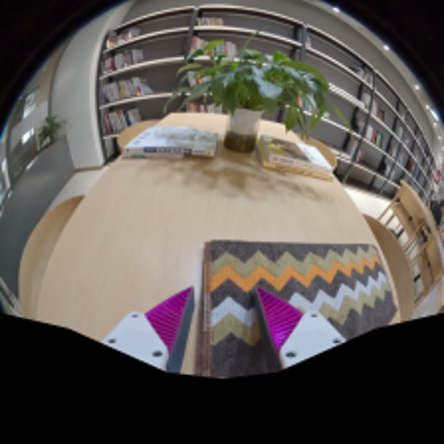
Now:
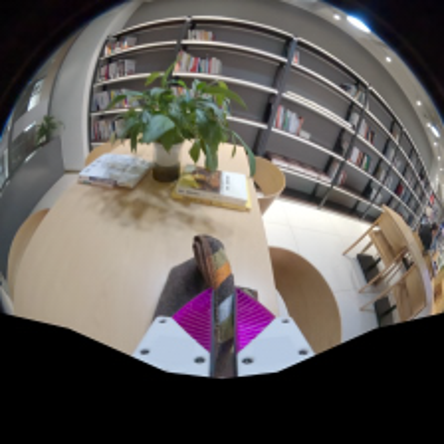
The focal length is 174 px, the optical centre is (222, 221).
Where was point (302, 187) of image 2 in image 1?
hidden
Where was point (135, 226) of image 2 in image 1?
[246, 196]
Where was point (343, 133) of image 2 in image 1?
[357, 113]
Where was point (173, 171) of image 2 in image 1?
[252, 141]
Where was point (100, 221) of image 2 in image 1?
[189, 194]
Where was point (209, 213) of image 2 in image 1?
[305, 181]
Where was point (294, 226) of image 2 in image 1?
hidden
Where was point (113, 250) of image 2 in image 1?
[235, 227]
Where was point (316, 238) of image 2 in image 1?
hidden
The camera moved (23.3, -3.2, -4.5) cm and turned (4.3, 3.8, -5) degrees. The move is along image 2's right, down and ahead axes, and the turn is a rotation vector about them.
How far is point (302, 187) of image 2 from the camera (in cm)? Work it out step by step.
Same point in image 1: hidden, so can't triangulate
Depth ≈ 231.7 cm
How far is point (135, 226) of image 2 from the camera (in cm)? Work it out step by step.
Same point in image 1: (246, 196)
Lens distortion: too large to triangulate
Depth ≈ 37.8 cm
